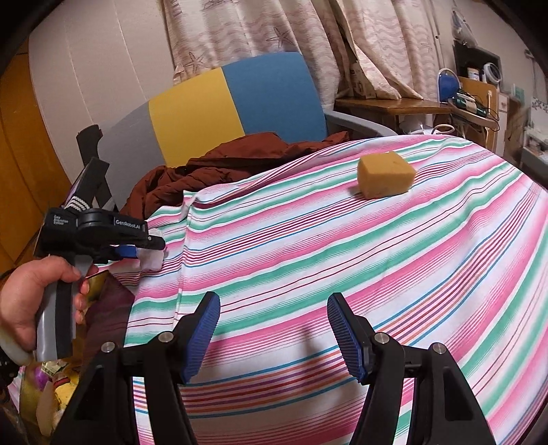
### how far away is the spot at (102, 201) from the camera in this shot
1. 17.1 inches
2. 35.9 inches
2

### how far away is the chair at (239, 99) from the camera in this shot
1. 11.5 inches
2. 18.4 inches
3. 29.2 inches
3

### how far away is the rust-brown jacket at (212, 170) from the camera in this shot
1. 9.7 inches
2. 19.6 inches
2

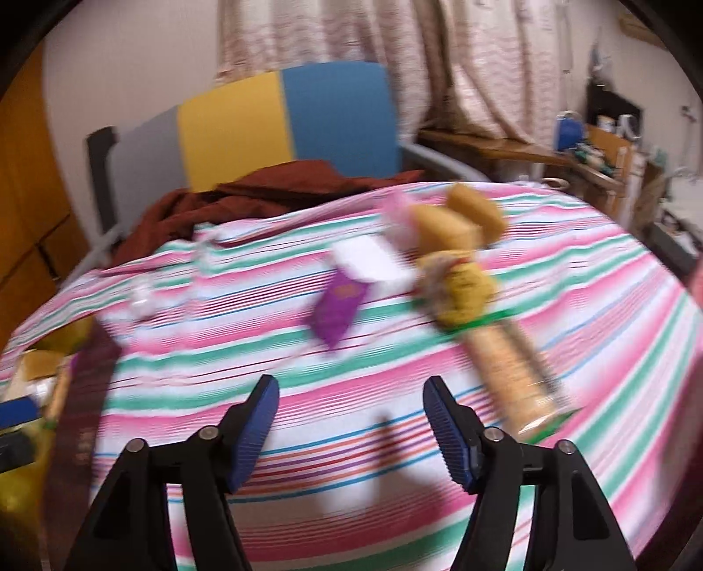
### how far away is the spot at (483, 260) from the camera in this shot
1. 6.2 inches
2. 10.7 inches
2

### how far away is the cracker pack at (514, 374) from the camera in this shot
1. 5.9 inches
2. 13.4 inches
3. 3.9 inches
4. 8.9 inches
1

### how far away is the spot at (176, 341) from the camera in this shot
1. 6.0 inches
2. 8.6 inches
2

